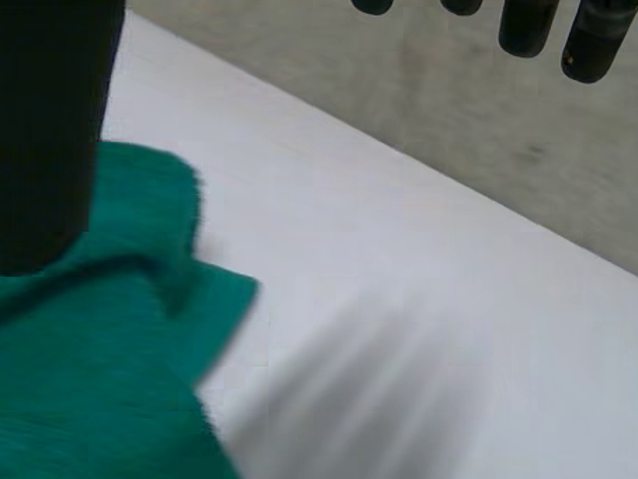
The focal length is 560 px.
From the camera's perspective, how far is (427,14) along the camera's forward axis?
0.637 meters

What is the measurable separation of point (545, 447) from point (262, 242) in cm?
24.3

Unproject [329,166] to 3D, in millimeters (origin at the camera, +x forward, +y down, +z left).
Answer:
(585, -78, -12)

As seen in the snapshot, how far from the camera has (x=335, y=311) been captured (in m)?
0.398

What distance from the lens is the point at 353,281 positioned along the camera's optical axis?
1.407 feet

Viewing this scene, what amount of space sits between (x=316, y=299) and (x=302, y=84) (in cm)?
43.0

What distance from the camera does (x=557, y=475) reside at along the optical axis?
335mm

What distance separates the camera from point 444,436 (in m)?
0.339

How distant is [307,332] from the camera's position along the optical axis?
1.232 feet

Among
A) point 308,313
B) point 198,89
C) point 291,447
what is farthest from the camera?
point 198,89

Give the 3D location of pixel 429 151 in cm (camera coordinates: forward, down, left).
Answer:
(68.9, -11.2, -14.0)

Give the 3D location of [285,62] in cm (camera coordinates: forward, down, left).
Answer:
(75.1, -24.3, 4.5)

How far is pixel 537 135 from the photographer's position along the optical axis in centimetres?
61.9

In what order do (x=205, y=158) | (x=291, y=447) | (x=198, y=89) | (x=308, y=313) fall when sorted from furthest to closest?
(x=198, y=89) → (x=205, y=158) → (x=308, y=313) → (x=291, y=447)

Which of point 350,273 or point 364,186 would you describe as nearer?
point 350,273

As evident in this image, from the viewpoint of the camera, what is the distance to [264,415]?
1.053 feet

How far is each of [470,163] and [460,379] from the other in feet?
1.179

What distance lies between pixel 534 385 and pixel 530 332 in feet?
0.206

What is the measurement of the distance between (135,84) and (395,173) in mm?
308

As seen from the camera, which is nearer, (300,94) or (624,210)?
(624,210)

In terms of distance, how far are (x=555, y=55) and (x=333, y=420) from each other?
472 millimetres

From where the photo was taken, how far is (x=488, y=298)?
46.5 cm
